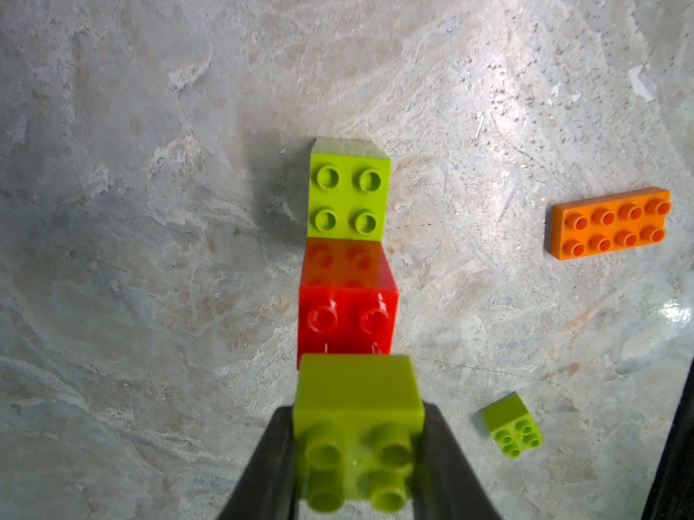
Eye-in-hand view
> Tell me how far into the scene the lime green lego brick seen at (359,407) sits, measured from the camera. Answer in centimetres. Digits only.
7.8
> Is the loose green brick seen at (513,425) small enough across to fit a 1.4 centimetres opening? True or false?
False
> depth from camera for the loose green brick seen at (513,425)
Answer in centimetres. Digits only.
24.7
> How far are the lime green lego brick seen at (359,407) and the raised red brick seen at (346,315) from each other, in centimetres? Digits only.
3.7
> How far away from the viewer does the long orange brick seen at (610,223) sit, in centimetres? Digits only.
19.5
